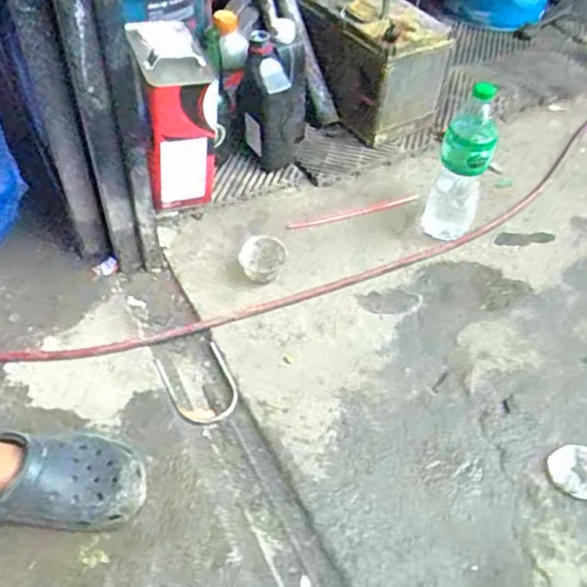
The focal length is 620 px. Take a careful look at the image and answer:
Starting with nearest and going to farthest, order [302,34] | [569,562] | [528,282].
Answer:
[569,562] < [528,282] < [302,34]

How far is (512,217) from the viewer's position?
1.041 m

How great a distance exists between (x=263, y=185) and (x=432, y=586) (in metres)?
0.704

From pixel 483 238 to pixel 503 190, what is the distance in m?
0.143

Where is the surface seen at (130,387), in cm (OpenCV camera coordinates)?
(-22.2, 12.8, 84.5)

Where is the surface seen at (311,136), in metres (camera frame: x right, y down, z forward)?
(0.035, -0.298, 1.181)

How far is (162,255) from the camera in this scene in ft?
3.279

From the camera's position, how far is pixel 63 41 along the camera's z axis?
28.47 inches

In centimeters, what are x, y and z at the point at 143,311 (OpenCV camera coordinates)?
(-22.7, 2.7, 93.5)

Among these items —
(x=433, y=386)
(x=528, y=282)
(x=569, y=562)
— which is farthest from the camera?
(x=528, y=282)

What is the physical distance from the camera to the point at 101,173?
86.2cm

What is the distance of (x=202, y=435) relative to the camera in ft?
2.654

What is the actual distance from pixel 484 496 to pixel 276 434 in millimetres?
265

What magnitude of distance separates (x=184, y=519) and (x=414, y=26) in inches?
33.03

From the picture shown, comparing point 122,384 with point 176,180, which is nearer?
point 122,384

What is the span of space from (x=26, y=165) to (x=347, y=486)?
787 mm

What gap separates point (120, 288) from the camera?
969 mm

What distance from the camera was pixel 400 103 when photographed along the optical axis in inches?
44.04

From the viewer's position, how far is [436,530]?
0.716 m

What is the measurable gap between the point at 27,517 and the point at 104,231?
0.433 meters

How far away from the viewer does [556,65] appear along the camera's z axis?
4.104 ft

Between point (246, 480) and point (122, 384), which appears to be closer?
point (246, 480)

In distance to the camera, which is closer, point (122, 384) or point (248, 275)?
point (122, 384)
